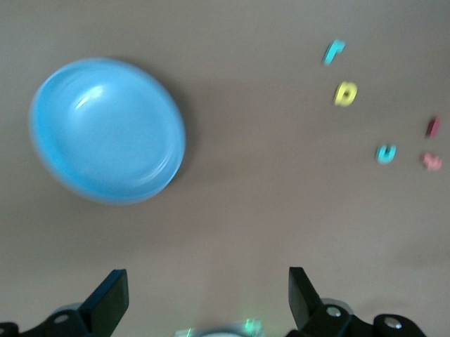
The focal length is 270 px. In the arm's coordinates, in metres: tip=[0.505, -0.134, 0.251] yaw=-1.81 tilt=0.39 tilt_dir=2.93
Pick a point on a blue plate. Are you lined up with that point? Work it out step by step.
Blue plate: pixel (107, 128)
Going straight down, the gripper lands at: (217, 132)
Gap right in the picture ≈ -0.152 m
Gap up in the picture ≈ 0.013 m
Picture right, in the arm's axes = (cos(yaw), sin(yaw)) = (cos(-1.81), sin(-1.81)) = (-0.237, -0.972)
Picture up, in the arm's axes = (-sin(yaw), cos(yaw)) = (0.972, -0.237)
Move = gap right × picture right + gap up × picture up = -0.152 × (-0.237, -0.972) + 0.013 × (0.972, -0.237) = (0.049, 0.145) m
New position = tip + move = (0.505, -0.134) + (0.049, 0.145) = (0.554, 0.011) m
Length of the move = √(0.049² + 0.145²) = 0.153 m
Lined up (within 0.02 m)? 0.153 ≥ 0.02, so no
